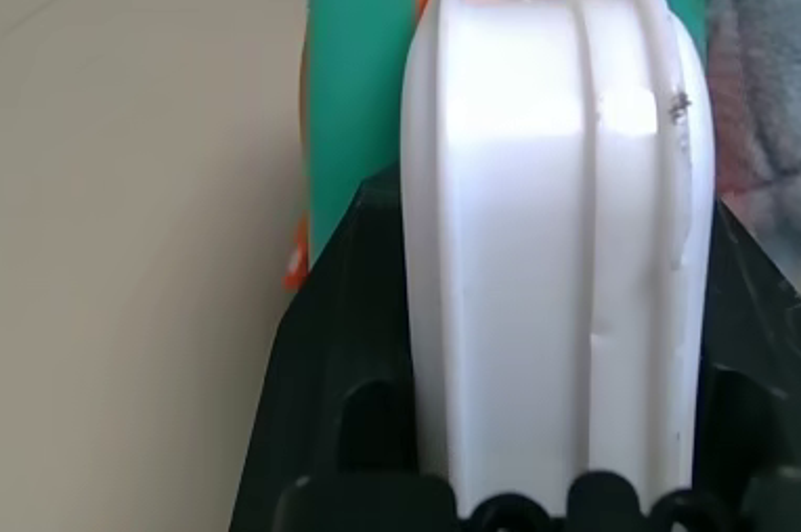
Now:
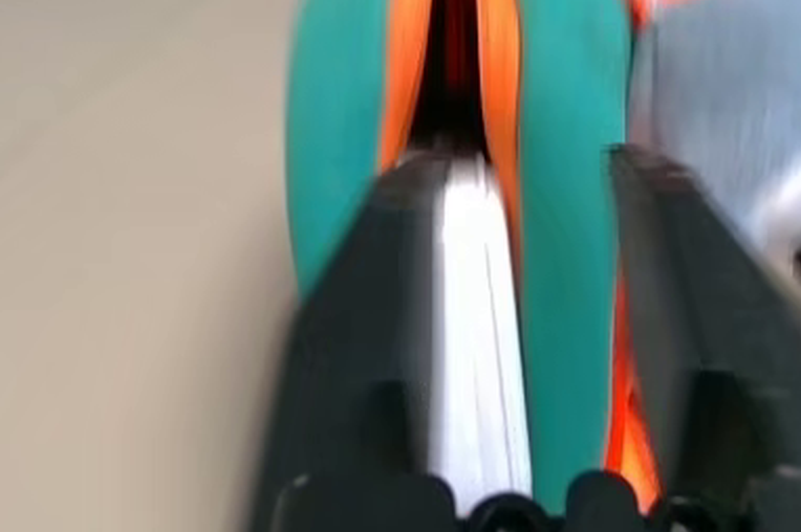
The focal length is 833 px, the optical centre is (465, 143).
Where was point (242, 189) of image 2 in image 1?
[213, 117]
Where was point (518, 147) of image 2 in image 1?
moved
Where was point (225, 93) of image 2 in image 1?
[201, 17]
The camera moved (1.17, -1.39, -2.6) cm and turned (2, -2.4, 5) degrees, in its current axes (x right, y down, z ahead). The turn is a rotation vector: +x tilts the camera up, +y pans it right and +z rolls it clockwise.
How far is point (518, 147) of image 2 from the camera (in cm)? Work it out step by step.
In image 1: it moved, so can't triangulate
Depth ≈ 18.9 cm
